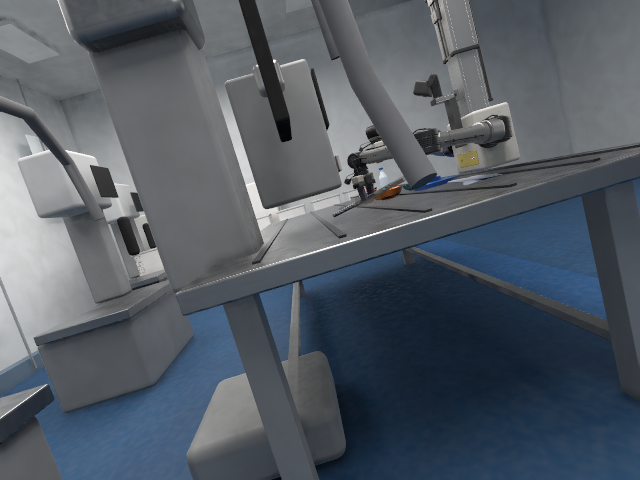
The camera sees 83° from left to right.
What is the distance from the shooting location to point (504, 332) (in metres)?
1.975

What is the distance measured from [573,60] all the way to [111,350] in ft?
27.561

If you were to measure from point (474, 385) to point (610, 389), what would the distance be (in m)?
0.479

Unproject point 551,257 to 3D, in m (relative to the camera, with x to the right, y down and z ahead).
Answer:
(1.846, 0.140, 2.902)

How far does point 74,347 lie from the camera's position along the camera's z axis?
2.601m

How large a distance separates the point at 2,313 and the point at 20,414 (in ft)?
13.308

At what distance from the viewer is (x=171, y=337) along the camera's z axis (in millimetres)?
3154

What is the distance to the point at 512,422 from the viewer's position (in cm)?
133.2

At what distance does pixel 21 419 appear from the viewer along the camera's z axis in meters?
1.180

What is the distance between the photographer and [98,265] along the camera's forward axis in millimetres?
3343

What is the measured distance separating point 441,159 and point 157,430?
664.0 centimetres

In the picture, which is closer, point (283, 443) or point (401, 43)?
point (283, 443)

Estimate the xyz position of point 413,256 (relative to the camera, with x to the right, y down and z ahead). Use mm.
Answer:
(1102, 195, 4292)

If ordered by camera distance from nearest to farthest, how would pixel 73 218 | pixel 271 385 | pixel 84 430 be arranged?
pixel 271 385
pixel 84 430
pixel 73 218

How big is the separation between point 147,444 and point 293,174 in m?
1.606

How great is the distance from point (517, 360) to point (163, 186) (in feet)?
5.629

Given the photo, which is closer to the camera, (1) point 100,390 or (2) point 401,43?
(1) point 100,390

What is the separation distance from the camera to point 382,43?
6867 millimetres

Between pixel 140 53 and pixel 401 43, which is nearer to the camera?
pixel 140 53

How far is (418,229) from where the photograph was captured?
998 mm

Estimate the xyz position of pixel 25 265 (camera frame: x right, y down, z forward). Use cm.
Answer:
(-383.5, 33.2, 474.0)

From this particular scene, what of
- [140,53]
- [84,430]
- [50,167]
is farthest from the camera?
[50,167]

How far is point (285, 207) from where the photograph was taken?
23.208ft
